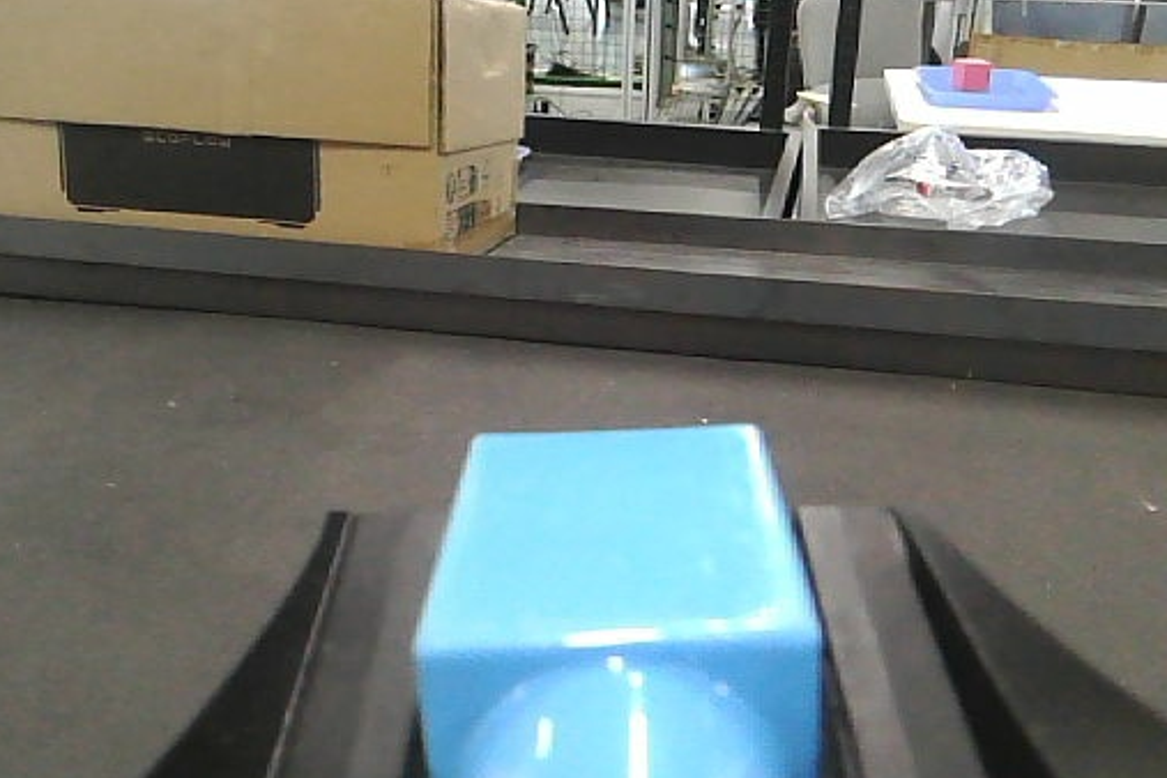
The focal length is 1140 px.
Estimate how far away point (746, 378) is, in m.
0.898
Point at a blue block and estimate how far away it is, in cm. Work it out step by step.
Position in the image: (618, 578)
Endpoints: (417, 649), (825, 649)
Apparent size = 825 - 417 = 408 px
Physical size: about 3.0 cm
Distance = focal length * physical size / apparent size = 1140 * 3.0 / 408 = 8.4 cm
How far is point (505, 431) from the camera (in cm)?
81.3
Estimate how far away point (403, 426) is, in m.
0.818
